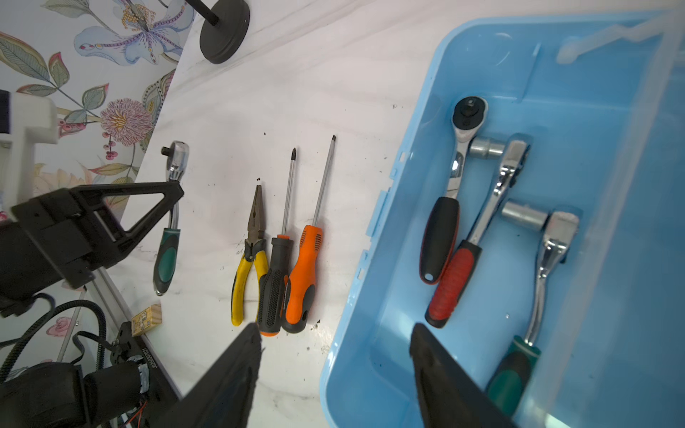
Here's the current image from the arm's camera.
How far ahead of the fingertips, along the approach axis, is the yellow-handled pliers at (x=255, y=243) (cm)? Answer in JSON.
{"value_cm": 18.2}
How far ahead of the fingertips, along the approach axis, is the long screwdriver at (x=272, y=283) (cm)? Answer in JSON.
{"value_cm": 13.0}
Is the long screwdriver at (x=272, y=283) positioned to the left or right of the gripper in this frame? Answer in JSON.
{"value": "left"}
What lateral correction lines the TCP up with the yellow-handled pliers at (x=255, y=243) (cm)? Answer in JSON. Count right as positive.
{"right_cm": -9.3}
